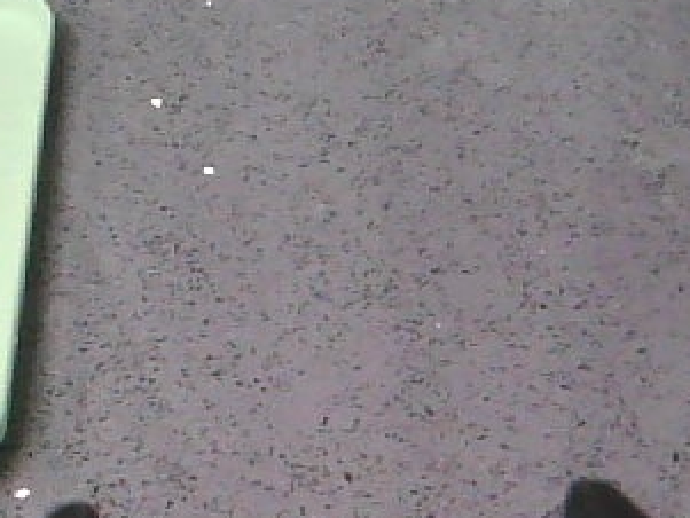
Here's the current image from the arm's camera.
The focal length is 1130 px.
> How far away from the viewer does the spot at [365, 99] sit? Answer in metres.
About 0.443 metres
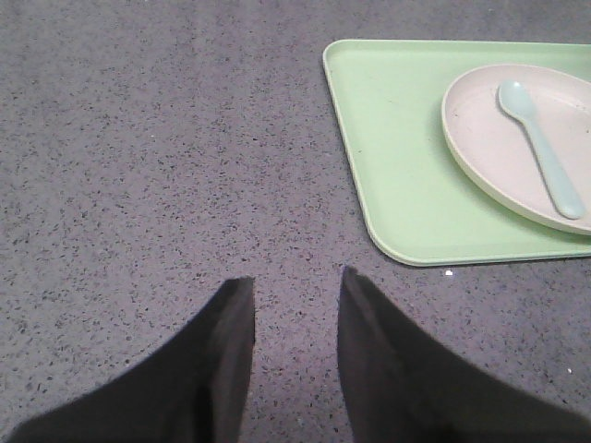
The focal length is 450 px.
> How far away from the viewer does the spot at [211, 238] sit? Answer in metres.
About 0.318 metres
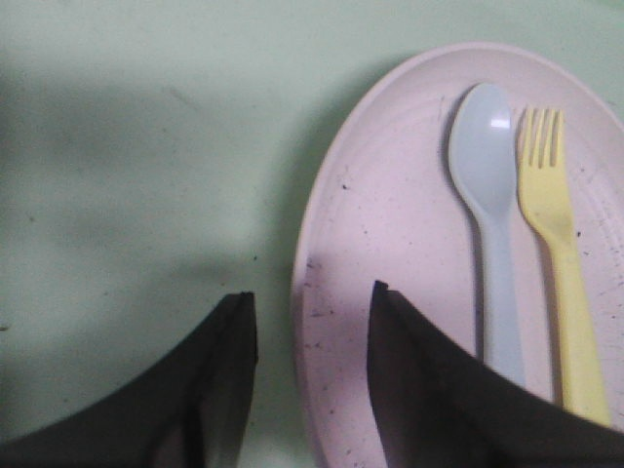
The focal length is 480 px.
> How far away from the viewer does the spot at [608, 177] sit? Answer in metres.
About 0.221 metres
